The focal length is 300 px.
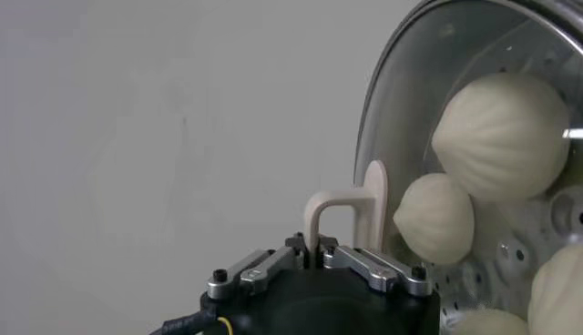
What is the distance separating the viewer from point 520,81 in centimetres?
16.5

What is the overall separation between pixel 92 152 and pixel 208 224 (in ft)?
0.734

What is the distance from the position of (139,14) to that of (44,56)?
0.554ft

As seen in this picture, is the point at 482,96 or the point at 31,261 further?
the point at 31,261

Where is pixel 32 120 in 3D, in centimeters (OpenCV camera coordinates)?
(-42.3, -8.4, 48.6)

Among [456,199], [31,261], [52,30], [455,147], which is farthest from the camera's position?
[31,261]

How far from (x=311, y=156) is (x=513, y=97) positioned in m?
0.350

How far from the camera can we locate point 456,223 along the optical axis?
0.761ft

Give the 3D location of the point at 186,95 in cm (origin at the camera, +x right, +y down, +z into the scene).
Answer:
(-17.1, -12.5, 48.5)

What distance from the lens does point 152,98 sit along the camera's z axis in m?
0.485

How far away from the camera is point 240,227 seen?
0.507 metres

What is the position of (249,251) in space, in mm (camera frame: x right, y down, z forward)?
(-72, 135, 512)

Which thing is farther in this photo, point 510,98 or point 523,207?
point 523,207

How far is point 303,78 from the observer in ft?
1.588

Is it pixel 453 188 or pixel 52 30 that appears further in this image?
pixel 52 30

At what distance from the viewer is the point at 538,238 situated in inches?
7.04

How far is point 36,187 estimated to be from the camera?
0.497 m

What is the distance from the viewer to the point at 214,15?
1.546 feet

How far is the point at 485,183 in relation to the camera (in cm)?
17.6

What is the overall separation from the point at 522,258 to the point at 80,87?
0.601 metres

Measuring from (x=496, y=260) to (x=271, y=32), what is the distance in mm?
426

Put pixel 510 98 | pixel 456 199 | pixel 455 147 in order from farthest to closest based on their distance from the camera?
pixel 456 199 > pixel 455 147 > pixel 510 98
